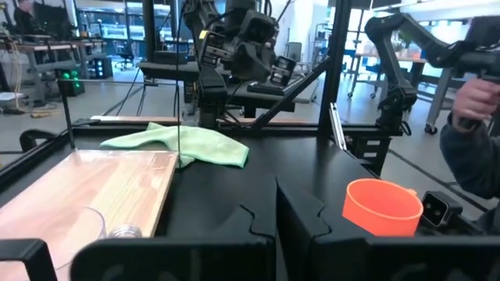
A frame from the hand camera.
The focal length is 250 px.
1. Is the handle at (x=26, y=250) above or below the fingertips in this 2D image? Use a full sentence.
The handle at (x=26, y=250) appears below the fingertips in the 2D image.
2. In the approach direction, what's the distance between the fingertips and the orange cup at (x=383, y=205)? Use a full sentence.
Moving straight along its axis, the tool tip reaches the level of the orange cup at (x=383, y=205) after 7.7in.
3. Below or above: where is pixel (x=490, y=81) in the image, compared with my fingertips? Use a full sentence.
In the image, pixel (x=490, y=81) is above the fingertips.
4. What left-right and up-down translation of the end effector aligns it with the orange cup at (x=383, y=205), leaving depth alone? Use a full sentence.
For a straight-on approach to the orange cup at (x=383, y=205), shift the end effector 6.6in right and 5.6in down.
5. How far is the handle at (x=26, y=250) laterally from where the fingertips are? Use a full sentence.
Measured sideways from the fingers, the position of the handle at (x=26, y=250) is 3.9in left.
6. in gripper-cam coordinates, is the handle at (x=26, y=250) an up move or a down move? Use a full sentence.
Going by the hand-eye camera, the hand must shift toward the handle at (x=26, y=250) down.
